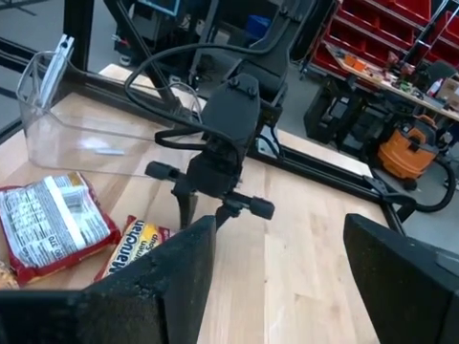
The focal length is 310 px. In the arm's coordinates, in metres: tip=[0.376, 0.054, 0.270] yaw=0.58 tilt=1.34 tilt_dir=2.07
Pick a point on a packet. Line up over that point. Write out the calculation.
Packet: pixel (57, 227)
Going straight down, the gripper lands: below the image
Gap right in the image ≈ -0.153 m
Gap up in the image ≈ 0.162 m
Image right, in the arm's axes = (cos(yaw), sin(yaw)) = (cos(0.58), sin(0.58)) = (0.836, 0.548)
Image up, in the arm's axes = (-sin(yaw), cos(yaw)) = (-0.548, 0.836)
Move = gap right * image right + gap up * image up = -0.153 * (0.836, 0.548) + 0.162 * (-0.548, 0.836) = (-0.217, 0.052) m
Target = tip + move = (0.376, 0.054) + (-0.217, 0.052) = (0.159, 0.106) m
Distance to move = sqrt((-0.217)^2 + 0.052^2) = 0.223 m
Lined up before moving (within 0.02 m)? 0.223 >= 0.02, so no
